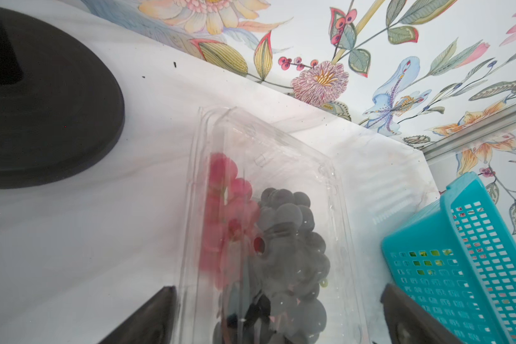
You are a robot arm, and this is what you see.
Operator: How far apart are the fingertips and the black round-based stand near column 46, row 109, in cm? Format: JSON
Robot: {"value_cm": 16.9}
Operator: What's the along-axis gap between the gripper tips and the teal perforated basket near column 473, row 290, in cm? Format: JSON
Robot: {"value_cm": 8.2}
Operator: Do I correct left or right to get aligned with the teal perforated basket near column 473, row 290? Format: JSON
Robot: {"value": "right"}
